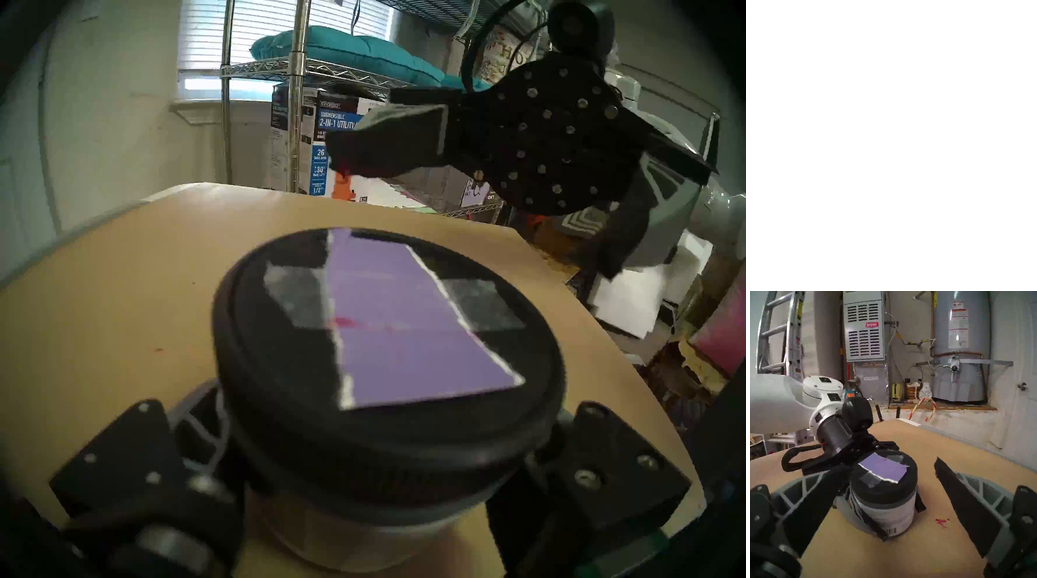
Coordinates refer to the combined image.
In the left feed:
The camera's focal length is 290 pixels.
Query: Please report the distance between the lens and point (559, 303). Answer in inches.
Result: I'd estimate 9.4 inches.
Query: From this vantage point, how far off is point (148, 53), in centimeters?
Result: The depth is 57.9 centimeters.
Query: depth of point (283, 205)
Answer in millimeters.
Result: I'd say 343 millimeters.
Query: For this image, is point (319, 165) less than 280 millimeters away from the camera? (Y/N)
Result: N
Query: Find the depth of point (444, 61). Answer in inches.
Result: I'd estimate 52.5 inches.
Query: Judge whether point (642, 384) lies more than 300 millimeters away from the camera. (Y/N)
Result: N
